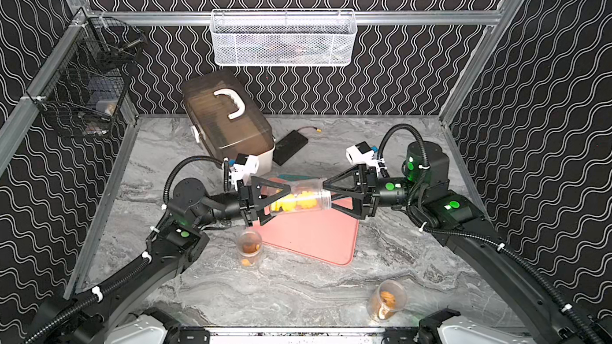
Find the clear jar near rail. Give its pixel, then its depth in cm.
(388, 298), 77.3 cm
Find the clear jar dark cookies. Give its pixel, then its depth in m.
(249, 242), 0.926 m
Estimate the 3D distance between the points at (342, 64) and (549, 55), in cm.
49.0
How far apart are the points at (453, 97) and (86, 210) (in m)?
1.266
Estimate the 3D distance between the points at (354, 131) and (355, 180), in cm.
61.0
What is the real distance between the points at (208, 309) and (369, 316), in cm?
39.7
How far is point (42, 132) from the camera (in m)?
0.789
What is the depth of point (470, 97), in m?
1.133
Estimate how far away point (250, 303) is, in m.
0.825
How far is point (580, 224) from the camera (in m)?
0.699
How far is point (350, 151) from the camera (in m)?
0.694
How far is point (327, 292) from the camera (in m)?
0.843
